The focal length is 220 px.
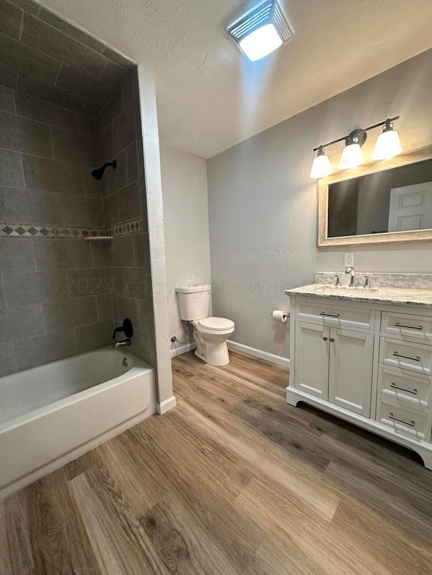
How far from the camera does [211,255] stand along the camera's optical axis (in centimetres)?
283

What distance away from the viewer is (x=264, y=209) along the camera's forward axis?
87.1 inches

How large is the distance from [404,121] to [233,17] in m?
1.20

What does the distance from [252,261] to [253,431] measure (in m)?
1.54

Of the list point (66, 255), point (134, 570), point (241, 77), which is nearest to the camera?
point (134, 570)

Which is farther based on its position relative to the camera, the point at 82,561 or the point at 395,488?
the point at 395,488

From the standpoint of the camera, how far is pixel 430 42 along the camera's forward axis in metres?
1.27

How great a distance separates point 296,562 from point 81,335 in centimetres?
194

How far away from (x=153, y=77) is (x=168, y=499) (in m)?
2.46

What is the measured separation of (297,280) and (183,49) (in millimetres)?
1786

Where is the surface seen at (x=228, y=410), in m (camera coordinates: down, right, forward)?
(0.92, 0.09, 1.66)

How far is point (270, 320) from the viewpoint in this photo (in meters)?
2.32

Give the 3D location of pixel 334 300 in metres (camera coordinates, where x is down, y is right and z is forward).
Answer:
(0.08, 0.75, 1.41)

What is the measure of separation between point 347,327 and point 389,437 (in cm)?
65

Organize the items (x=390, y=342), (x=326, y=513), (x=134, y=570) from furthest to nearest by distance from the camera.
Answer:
(x=390, y=342) → (x=326, y=513) → (x=134, y=570)

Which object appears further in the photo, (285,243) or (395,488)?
(285,243)

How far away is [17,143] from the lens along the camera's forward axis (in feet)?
5.07

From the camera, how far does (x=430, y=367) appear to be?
1.12 metres

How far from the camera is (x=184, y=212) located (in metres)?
2.54

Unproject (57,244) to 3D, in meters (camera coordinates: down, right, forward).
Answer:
(-0.34, -1.26, 1.76)

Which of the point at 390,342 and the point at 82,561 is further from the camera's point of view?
the point at 390,342

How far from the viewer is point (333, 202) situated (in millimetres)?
1780

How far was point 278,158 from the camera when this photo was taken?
2.05 m
